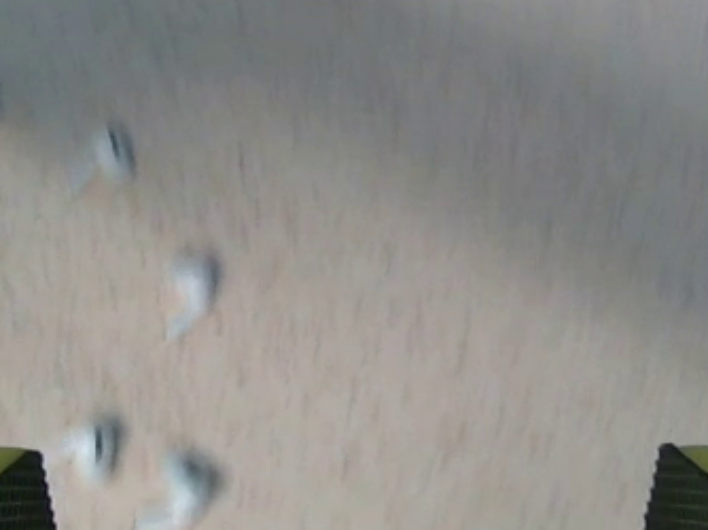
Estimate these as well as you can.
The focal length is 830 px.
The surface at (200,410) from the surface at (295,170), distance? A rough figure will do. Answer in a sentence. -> I'd say 11 centimeters.
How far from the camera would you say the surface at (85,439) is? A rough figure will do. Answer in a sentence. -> It's roughly 32 centimeters from the lens.
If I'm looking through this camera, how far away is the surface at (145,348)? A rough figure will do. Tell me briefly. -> Depth: 34 centimeters.
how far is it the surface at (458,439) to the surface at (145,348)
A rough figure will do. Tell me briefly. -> Roughly 13 centimeters in a straight line.
